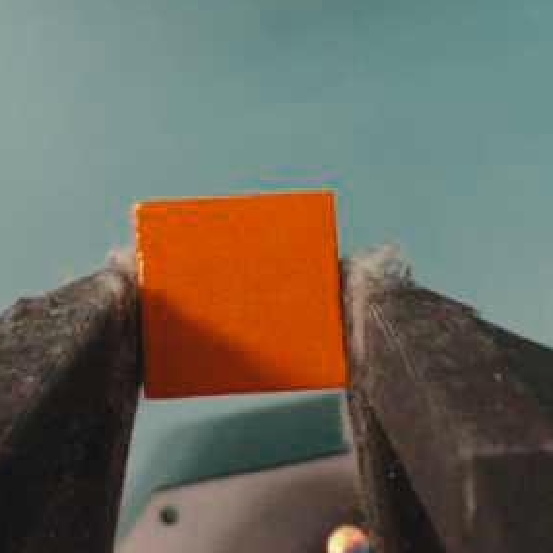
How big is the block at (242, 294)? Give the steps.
Real size ≈ 2.5 cm
Opposite edges: (141, 300), (338, 289)
Size in the image = sqrt((338 - 141)^2 + (300 - 289)^2) = 197 px
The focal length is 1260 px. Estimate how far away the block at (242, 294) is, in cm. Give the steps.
Distance from the camera = focal length * real size / size in the image = 1260 * 2.5 / 197 = 16.0 cm
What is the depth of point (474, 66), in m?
0.35
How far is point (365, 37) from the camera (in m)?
0.35
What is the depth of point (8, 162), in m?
0.36
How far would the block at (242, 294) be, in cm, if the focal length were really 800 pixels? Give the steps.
Distance from the camera = focal length * real size / size in the image = 800 * 2.5 / 197 = 10.2 cm
